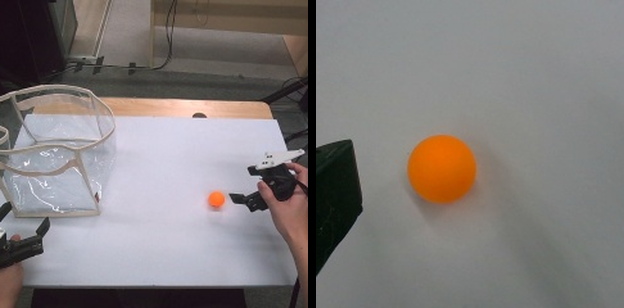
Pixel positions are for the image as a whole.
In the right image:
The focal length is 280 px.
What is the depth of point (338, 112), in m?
0.209
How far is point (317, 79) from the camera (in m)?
0.224
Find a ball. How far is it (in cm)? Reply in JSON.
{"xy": [442, 168], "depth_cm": 15.0}
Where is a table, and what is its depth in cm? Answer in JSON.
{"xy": [565, 77], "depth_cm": 21.1}
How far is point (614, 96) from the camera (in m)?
0.200
